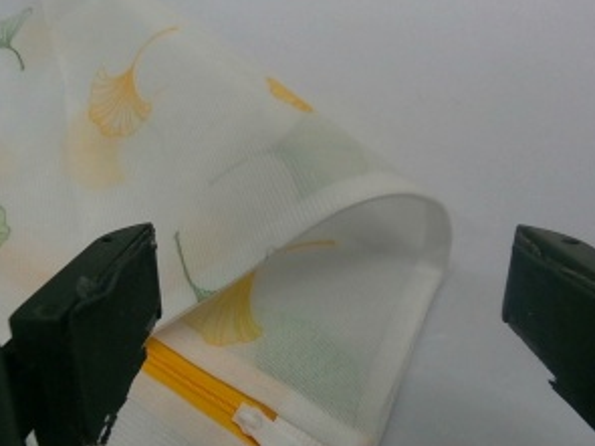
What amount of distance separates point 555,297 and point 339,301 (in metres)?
0.085

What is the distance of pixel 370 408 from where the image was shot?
134 mm

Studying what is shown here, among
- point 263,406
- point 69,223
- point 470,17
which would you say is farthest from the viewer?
point 470,17

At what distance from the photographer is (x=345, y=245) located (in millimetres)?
168

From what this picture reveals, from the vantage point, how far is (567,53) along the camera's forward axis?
23.1 cm

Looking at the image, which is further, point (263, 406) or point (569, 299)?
point (263, 406)

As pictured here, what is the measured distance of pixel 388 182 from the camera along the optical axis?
0.468 feet

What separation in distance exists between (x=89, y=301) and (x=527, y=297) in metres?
0.078

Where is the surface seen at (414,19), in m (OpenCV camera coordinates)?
(0.069, -0.121, 0.259)

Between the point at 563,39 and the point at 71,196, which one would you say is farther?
the point at 563,39

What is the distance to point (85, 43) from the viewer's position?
251 millimetres

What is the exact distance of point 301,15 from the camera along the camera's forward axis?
0.269m

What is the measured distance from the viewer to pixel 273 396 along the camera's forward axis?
0.449 feet

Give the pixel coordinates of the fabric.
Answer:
[200,154]

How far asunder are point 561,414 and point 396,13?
0.750 feet

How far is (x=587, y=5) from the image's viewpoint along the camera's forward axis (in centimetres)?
25.8

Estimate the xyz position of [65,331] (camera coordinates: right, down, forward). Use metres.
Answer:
(-0.033, 0.016, 0.062)

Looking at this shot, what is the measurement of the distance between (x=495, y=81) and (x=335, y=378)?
0.168 meters
